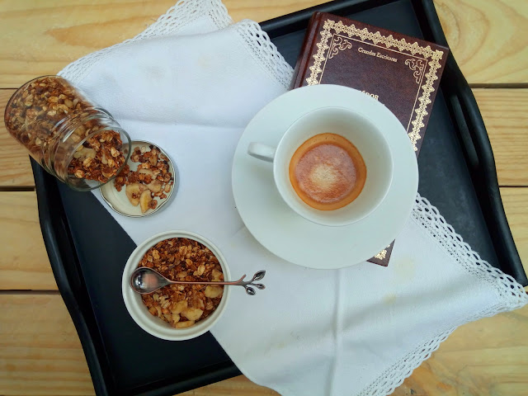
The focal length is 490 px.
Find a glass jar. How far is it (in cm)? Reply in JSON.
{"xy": [67, 132], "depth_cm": 42.0}
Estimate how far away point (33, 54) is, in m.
0.483
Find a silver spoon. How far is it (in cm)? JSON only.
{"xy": [158, 281], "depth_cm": 41.3}
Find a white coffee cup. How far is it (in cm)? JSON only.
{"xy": [346, 130], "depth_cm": 39.9}
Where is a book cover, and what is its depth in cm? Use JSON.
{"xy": [374, 72], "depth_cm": 44.5}
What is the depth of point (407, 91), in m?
0.446
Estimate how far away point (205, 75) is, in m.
0.454
